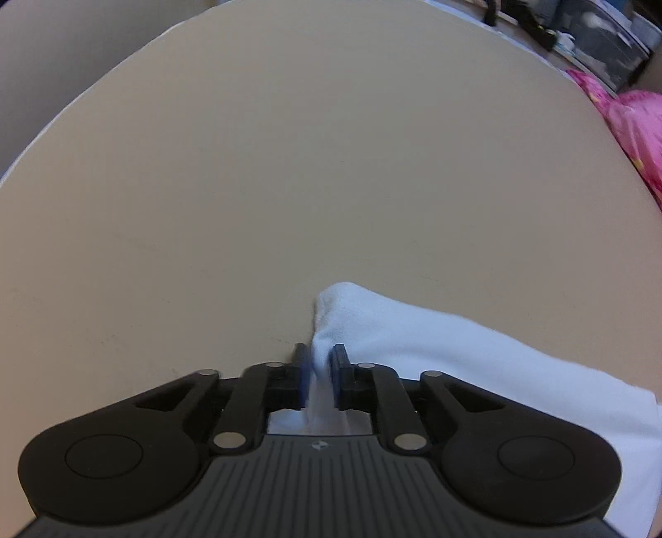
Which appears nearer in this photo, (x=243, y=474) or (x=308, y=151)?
(x=243, y=474)

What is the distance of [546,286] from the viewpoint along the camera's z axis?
0.230 m

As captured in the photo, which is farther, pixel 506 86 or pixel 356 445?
pixel 506 86

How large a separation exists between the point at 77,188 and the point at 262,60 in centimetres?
27.2

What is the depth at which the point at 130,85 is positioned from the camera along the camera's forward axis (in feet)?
0.931

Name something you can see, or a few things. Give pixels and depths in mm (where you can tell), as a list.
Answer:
- white garment (435,355)
- beige bedsheet (310,165): 247 mm

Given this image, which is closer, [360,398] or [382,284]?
[360,398]

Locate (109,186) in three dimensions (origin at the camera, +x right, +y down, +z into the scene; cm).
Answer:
(-17.7, -9.0, 21.8)

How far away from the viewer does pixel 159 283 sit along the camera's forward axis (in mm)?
191

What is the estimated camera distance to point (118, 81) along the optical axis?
0.942ft

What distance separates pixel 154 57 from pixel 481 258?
488 millimetres

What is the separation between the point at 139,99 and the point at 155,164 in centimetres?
13.3

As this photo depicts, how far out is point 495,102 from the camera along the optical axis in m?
0.358

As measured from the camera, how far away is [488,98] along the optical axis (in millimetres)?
360

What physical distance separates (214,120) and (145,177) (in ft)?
0.296

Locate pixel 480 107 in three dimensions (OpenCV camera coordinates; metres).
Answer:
(0.231, -0.257, 0.342)

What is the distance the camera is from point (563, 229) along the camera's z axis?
10.59 inches

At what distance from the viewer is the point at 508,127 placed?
1.091ft
